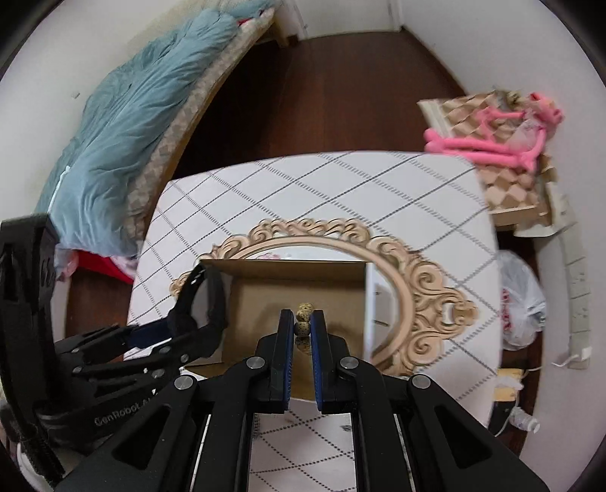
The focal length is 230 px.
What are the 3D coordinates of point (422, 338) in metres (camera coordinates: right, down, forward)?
(0.126, 0.085, 0.210)

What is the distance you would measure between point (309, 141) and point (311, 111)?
23.6 cm

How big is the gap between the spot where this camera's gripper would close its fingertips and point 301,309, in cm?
0.7

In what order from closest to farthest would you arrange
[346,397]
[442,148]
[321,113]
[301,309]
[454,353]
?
[346,397], [301,309], [454,353], [442,148], [321,113]

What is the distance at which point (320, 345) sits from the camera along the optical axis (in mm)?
88

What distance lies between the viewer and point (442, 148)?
1.610 feet

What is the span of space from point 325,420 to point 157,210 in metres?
0.455

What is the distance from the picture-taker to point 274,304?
10.47 inches

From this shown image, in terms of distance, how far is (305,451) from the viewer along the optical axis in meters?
0.200

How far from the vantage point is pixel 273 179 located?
12.93 inches

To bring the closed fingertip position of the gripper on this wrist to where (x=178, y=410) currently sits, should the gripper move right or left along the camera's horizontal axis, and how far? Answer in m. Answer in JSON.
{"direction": "left", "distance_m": 0.036}

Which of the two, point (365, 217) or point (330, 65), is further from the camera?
point (330, 65)

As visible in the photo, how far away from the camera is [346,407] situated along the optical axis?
6.4 centimetres

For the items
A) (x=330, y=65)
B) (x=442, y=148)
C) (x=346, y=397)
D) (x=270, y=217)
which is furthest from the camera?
(x=330, y=65)

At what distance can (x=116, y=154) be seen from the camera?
0.379 metres

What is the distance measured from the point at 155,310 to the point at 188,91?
2.267 ft

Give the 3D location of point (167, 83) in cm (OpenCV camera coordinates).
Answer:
(-41.1, -53.3, 47.8)

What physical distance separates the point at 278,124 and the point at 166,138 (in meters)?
0.662

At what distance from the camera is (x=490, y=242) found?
8.40 inches

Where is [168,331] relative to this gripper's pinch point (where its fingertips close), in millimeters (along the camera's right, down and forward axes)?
(-115, 27, 40)

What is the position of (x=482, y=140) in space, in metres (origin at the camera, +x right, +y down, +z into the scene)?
(0.522, -0.337, 0.457)

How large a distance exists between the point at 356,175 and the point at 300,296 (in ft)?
0.570

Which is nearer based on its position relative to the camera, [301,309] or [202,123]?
[301,309]

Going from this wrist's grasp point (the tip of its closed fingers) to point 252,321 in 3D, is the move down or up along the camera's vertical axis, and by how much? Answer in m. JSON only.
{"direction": "down", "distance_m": 0.040}

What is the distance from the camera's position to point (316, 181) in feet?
1.005

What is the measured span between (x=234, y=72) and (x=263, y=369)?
2.197 meters

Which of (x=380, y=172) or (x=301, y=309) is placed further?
(x=380, y=172)
